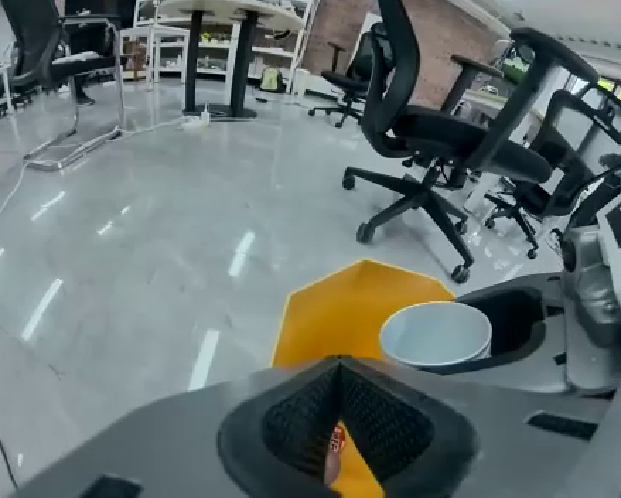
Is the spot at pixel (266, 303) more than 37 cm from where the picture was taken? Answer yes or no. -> Yes.
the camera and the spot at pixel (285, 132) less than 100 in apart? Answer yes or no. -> Yes.
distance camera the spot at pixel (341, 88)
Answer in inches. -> About 66.0 in.
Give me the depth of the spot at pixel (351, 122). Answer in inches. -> About 85.3 in.
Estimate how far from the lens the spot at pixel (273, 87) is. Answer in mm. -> About 2665 mm.
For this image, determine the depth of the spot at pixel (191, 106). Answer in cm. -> About 132.6 cm.
